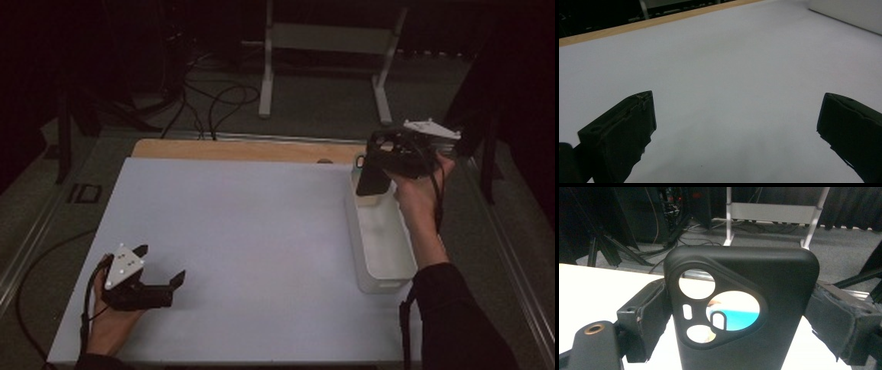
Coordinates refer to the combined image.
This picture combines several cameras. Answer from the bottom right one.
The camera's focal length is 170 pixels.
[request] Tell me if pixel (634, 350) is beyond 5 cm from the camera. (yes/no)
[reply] yes
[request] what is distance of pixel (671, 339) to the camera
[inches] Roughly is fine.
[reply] approximately 12 in
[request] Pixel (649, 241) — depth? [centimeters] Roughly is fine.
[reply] approximately 151 cm
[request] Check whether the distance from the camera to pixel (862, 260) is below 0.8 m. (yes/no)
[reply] no
